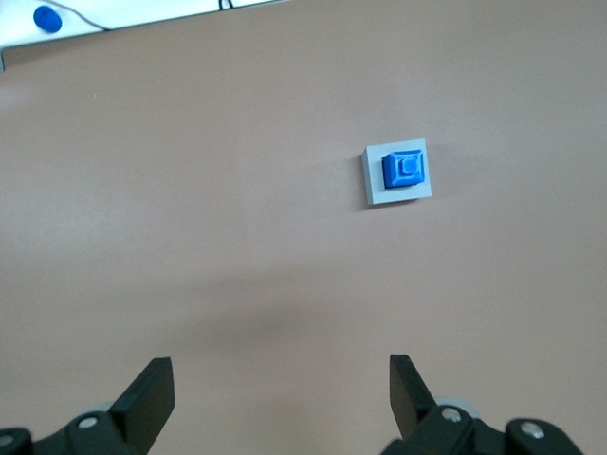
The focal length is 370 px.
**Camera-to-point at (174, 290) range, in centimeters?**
67.0 cm

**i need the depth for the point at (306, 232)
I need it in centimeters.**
65.4 cm

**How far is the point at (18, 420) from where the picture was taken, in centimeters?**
69.2 cm

